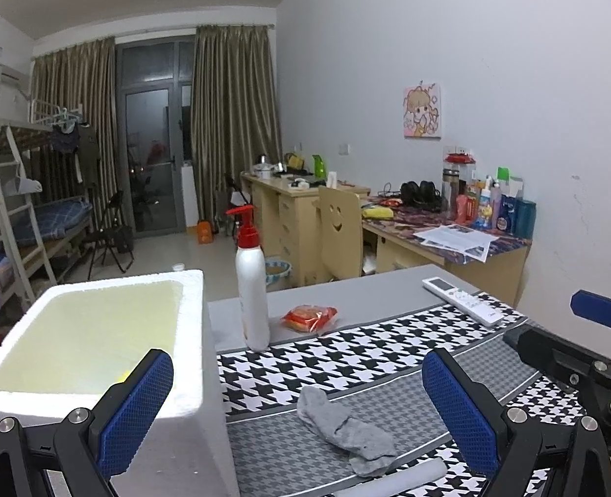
What's the depth of point (234, 346) in this frame, in centimeters?
about 41.8 centimetres
Estimate how far from the lens the crumpled grey sock at (346, 427) is. Measure in centimeters.
about 25.5 centimetres
How much distance separates the camera from point (371, 125), in centimeters?
about 192.6 centimetres
The crumpled grey sock at (346, 427) is how far from the white foam box at (177, 451), in centimeters?
about 18.5 centimetres
Which has the lower depth value, point (67, 199) or the white foam box at (177, 451)?
the white foam box at (177, 451)
In this picture, how far from the camera is point (137, 249), in centimeters?
about 316.7 centimetres
Give me the depth of point (529, 89). Measure in centimeters.
about 83.7 centimetres
